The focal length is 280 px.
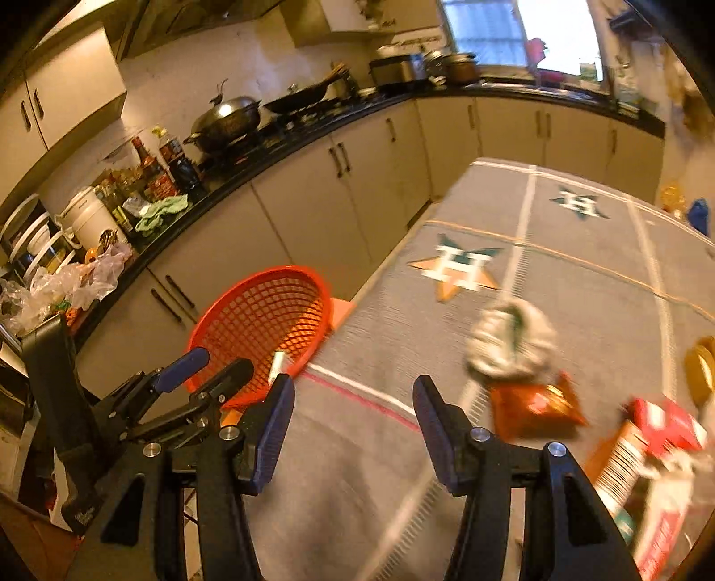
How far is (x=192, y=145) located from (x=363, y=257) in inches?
37.77

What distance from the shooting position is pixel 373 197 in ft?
3.94

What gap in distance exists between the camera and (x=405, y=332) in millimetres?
244

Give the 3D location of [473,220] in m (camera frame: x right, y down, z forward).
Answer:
(0.162, -0.119, 0.328)

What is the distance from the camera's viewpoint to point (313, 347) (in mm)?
250

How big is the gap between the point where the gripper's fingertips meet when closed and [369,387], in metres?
0.09

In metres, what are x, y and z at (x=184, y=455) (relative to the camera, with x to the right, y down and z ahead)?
(-0.052, 0.046, 0.065)

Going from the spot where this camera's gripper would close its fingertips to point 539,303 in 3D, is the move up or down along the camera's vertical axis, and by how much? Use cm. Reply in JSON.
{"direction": "up", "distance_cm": 4.2}

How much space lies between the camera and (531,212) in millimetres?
311

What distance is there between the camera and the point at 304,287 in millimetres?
356

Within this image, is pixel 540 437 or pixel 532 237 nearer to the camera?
pixel 540 437

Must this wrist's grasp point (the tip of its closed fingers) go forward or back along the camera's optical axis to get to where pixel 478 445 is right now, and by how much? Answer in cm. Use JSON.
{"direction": "back", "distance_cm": 6.2}

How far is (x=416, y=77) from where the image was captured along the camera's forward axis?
43.53 inches

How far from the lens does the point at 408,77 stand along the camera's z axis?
108.5 cm

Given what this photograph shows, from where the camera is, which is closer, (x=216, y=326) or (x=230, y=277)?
(x=216, y=326)

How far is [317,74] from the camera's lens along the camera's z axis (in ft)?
4.06

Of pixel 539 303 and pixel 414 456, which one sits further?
pixel 539 303

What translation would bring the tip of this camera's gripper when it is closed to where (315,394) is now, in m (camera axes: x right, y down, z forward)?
(-0.033, 0.037, 0.097)

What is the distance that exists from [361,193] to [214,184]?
25.45 inches

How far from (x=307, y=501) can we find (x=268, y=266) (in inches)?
31.73

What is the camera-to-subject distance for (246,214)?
750mm

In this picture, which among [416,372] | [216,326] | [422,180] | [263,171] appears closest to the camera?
[416,372]

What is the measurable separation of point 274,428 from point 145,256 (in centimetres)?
69.9

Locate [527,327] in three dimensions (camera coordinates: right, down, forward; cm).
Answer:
(12.0, 1.3, 15.9)

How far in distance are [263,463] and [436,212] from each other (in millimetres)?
372

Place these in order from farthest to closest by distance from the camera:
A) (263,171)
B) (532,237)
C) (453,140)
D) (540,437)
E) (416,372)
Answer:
1. (453,140)
2. (263,171)
3. (532,237)
4. (416,372)
5. (540,437)

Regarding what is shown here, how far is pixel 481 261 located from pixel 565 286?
3.98 inches
